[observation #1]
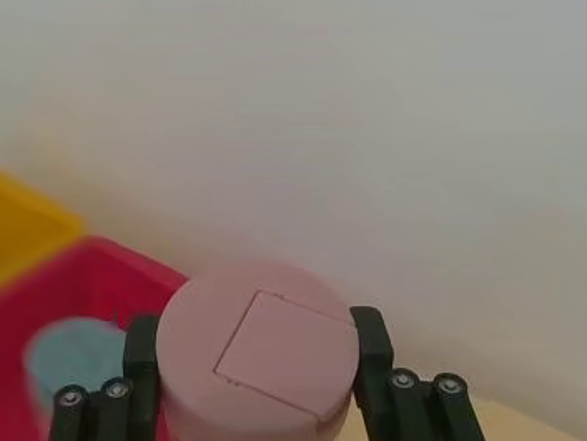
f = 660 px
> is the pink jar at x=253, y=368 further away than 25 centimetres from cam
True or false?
False.
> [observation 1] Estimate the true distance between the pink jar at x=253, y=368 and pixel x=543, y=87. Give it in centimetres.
approx 21.9 centimetres
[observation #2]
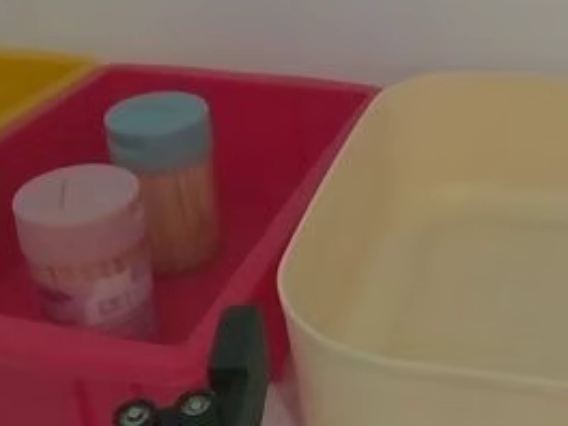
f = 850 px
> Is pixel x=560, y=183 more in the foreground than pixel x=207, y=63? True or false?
True.
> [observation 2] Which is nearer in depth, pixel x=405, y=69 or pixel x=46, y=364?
Should be pixel x=46, y=364.
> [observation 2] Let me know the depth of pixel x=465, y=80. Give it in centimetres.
Maybe 47.5 centimetres.
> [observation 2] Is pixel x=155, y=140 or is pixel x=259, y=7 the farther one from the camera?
Probably pixel x=259, y=7.
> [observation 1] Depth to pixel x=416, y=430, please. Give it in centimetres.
Its depth is about 14.2 centimetres.
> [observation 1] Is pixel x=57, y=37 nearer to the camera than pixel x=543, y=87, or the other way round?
Pixel x=543, y=87 is closer.
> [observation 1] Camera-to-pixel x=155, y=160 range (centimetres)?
About 45.8 centimetres from the camera.
